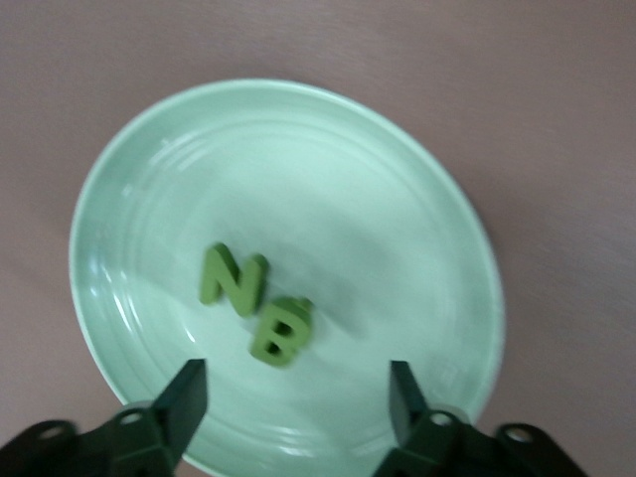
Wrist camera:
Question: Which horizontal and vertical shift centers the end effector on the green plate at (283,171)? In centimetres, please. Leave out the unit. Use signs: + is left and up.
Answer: [0.7, 9.3]

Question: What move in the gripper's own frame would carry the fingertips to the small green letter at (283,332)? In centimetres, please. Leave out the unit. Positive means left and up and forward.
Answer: [0.7, 1.9, 1.7]

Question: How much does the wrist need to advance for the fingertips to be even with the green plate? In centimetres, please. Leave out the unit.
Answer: 1.9

